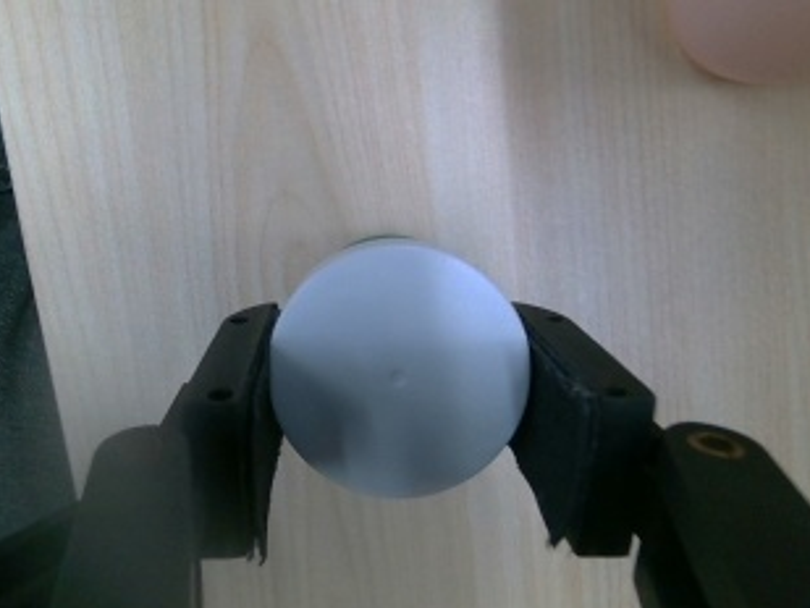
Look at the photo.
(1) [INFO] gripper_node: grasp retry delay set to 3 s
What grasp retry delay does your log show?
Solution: The grasp retry delay is set to 3 s.
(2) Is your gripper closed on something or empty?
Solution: Closed on something
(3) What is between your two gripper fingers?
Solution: A round, pale grey-blue object
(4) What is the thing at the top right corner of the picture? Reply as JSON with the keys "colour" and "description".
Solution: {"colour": "pink", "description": "object with a rounded edge, partly out of view"}
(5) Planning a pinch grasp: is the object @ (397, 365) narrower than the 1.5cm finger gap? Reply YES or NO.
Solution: NO
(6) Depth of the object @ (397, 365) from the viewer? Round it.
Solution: 7cm
